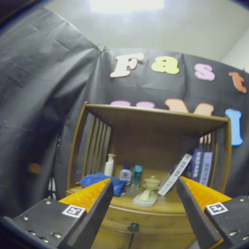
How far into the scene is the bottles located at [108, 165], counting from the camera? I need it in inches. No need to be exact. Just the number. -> 25
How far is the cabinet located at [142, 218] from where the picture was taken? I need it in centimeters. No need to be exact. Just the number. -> 28
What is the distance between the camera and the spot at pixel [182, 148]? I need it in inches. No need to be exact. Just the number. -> 26
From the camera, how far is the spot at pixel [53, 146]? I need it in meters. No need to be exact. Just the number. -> 0.75
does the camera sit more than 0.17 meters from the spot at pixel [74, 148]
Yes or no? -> Yes.
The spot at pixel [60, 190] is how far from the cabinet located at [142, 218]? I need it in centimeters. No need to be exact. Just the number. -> 70
